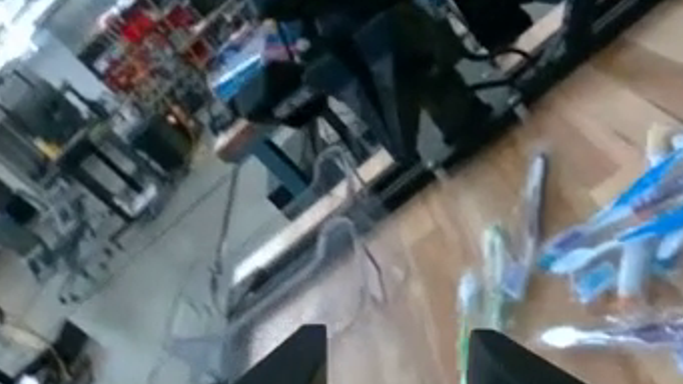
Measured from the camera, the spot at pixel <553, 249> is 49cm away.
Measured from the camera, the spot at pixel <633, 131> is 56cm away.
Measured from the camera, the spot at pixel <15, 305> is 553cm away.
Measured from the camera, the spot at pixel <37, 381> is 421cm away.
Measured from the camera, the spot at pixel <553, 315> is 46cm away.
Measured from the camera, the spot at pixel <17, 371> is 450cm away.
